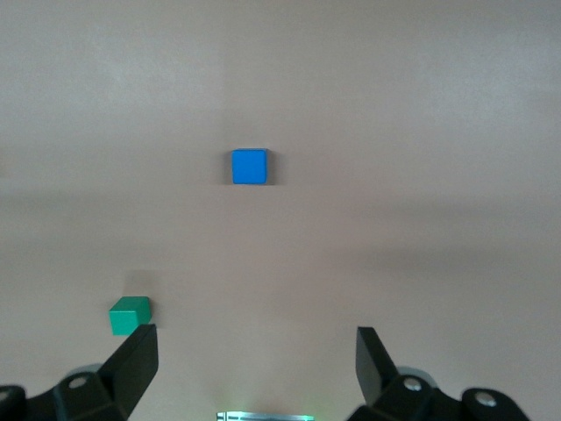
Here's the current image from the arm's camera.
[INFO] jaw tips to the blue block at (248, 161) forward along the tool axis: 35.3 centimetres
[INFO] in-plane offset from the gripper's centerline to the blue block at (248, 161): Left by 3.7 centimetres and up by 9.4 centimetres
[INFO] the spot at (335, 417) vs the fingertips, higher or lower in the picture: Lower
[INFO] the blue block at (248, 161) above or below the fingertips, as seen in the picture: Above
